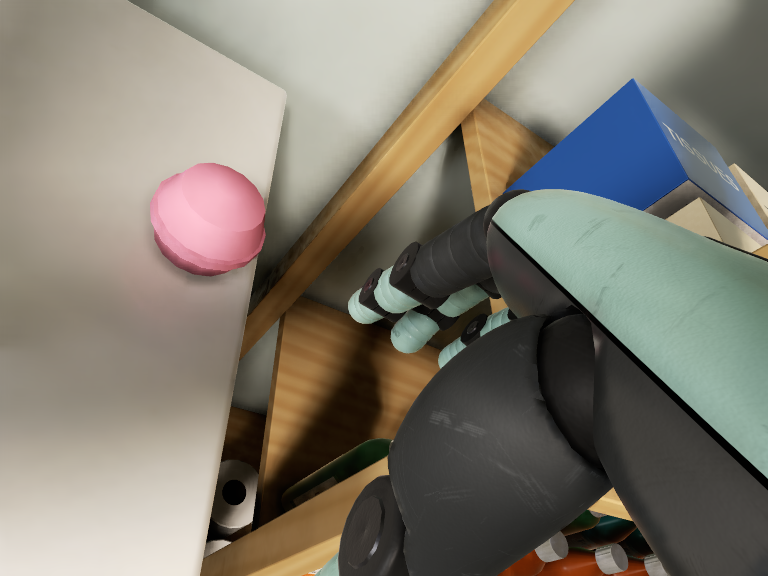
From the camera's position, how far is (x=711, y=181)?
35.0 centimetres

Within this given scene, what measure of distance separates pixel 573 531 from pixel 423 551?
2.215 feet

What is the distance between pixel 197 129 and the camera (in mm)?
392

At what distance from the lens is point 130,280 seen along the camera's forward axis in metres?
0.30

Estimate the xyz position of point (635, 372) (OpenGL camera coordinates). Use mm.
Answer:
(29, -10, -63)

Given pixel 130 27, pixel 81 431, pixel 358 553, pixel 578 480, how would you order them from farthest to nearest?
1. pixel 130 27
2. pixel 81 431
3. pixel 358 553
4. pixel 578 480

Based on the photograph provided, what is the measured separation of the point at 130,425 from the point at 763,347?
10.44 inches

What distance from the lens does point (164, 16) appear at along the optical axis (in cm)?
49.5

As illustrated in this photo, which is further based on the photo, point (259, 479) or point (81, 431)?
point (259, 479)

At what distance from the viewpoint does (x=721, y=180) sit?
0.37 metres

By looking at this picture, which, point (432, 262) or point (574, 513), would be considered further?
point (432, 262)

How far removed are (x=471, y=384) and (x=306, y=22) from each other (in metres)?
0.50

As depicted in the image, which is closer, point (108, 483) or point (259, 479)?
point (108, 483)

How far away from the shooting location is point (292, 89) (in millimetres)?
553

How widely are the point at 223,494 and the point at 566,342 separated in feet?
3.34

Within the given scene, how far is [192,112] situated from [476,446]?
38.7 centimetres

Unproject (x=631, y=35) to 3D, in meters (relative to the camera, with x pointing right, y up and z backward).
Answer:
(0.233, 0.238, -0.513)

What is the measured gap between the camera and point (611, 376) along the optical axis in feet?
0.22

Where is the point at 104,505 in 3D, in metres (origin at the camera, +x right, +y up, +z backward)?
(-0.121, -0.094, -0.235)

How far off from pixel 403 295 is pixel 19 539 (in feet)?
0.60

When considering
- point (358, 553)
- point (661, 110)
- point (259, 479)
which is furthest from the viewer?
point (259, 479)

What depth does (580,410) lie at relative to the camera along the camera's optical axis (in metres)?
0.07

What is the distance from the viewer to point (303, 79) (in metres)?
0.55
